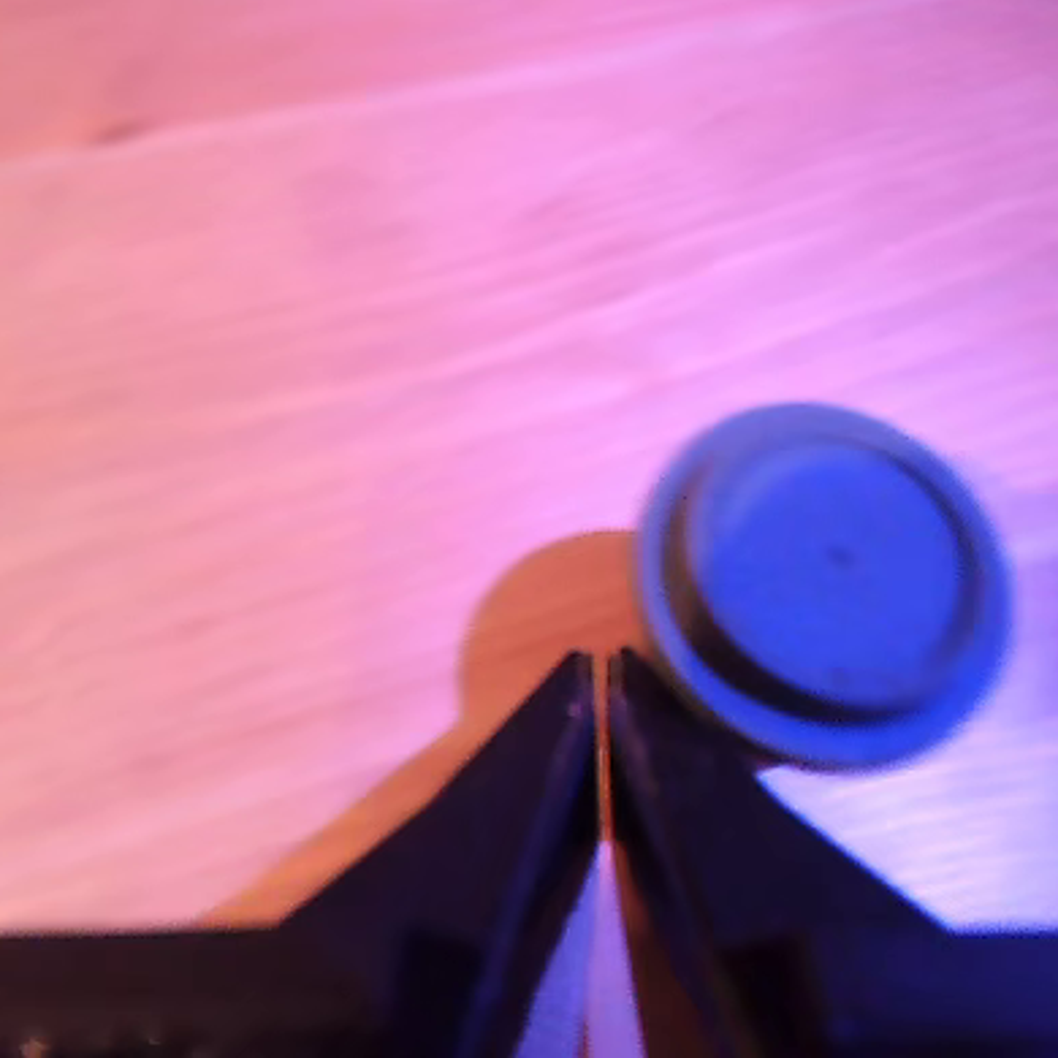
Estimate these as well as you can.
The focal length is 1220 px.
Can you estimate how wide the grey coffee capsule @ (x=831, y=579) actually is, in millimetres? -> Approximately 37 mm.
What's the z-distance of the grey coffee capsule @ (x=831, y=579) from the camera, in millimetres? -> Approximately 116 mm.
